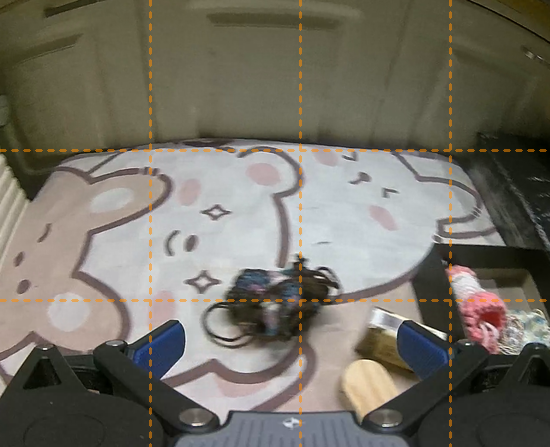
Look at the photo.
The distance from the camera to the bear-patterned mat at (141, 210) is 0.384m.
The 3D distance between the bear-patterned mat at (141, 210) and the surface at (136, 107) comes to 0.148m.
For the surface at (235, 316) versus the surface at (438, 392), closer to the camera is the surface at (438, 392).
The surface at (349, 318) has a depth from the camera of 0.309m.
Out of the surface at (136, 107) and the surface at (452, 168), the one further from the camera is the surface at (452, 168).
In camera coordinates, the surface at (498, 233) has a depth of 0.415m.
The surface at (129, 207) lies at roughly 0.384m from the camera.
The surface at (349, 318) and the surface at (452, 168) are 0.370m apart.
